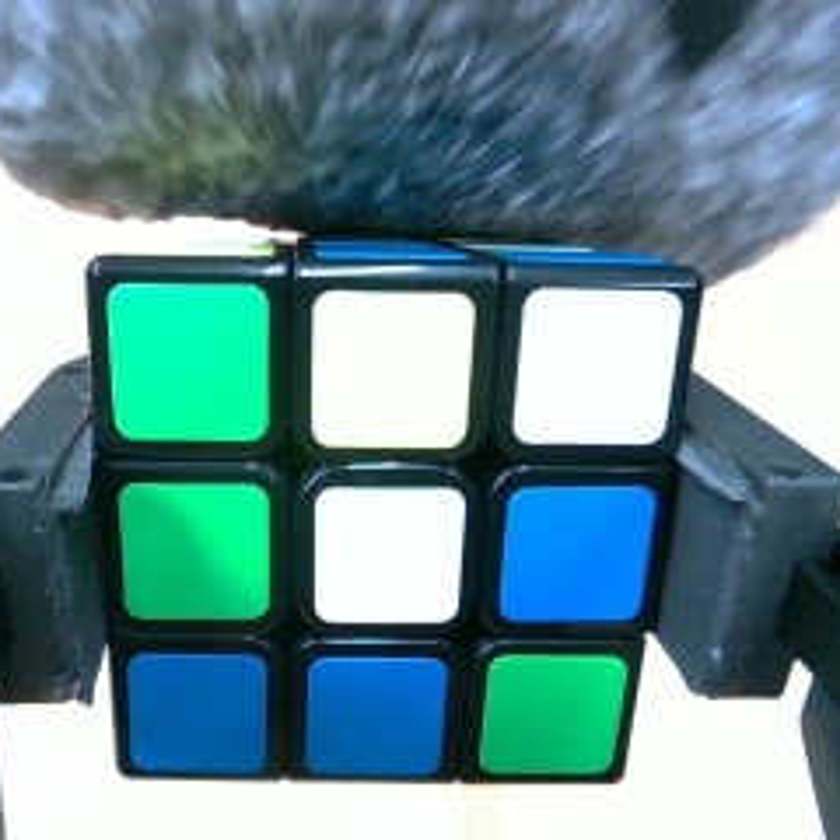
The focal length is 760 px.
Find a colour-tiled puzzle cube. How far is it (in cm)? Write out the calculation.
Pixel: (390, 404)
Opposite edges: (103, 509), (670, 509)
Span in pixels = 670 - 103 = 567 px
Physical span ≈ 6.2 cm
Distance from the camera = focal length * physical span / span in pixels = 760 * 6.2 / 567 = 8.3 cm
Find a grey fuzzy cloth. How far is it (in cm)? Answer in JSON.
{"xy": [607, 124], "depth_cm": 8.1}
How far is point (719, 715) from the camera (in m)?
0.163
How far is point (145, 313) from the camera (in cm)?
7.8
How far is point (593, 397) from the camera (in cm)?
8.0
